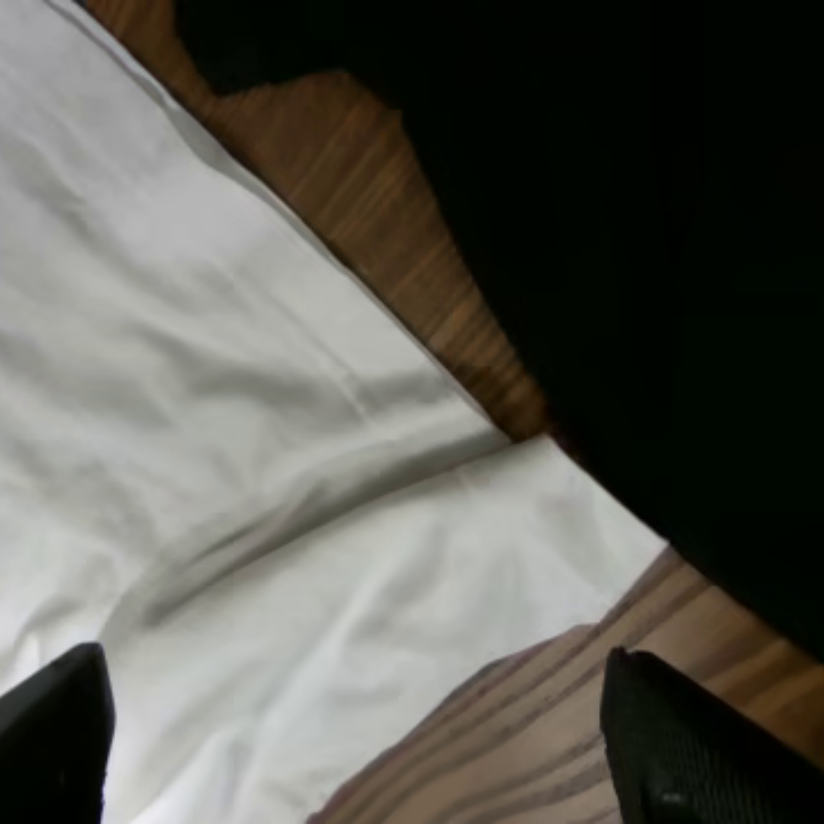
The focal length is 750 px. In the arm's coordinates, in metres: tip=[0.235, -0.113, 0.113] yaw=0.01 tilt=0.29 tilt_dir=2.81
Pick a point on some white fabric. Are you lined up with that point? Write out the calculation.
White fabric: at (46, 413)
Going straight down, the gripper lands at: (497, 393)
Error right in the image ≈ -0.156 m
Error up in the image ≈ -0.023 m
Image right, in the arm's axes = (cos(yaw), sin(yaw)) = (cos(0.01), sin(0.01)) = (1.000, 0.010)
Image up, in the arm's axes = (-sin(yaw), cos(yaw)) = (-0.010, 1.000)
Move = error right × image right + error up × image up = -0.156 × (1.000, 0.010) + (-0.023) × (-0.010, 1.000) = (-0.156, -0.025) m
Goal = tip + move = (0.235, -0.113) + (-0.156, -0.025) = (0.079, -0.138) m
Length of the move = √((-0.156)² + (-0.025)²) = 0.158 m
Lined up (within 0.02 m)? 0.158 ≥ 0.02, so no
